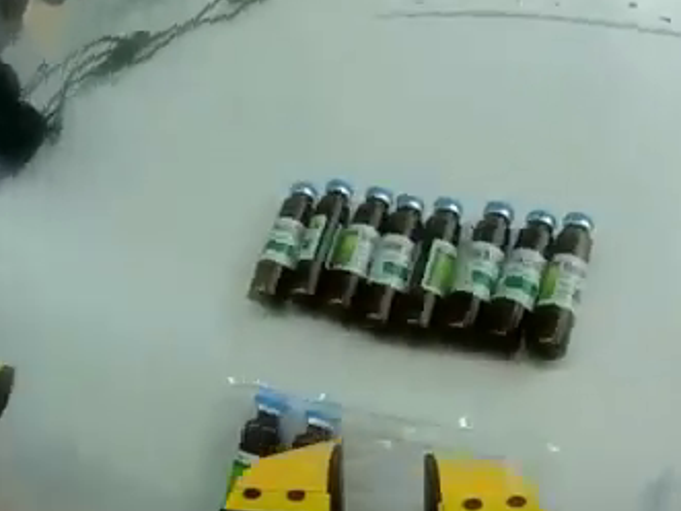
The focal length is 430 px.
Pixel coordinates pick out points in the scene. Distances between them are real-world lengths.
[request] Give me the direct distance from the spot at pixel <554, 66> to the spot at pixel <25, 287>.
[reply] 45.1 centimeters.
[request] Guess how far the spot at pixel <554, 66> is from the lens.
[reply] 25.6 centimeters.
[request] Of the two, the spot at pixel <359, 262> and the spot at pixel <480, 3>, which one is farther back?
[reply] The spot at pixel <480, 3>.
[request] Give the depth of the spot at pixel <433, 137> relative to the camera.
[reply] 25.0 centimeters.
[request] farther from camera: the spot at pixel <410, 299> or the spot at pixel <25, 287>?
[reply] The spot at pixel <25, 287>.
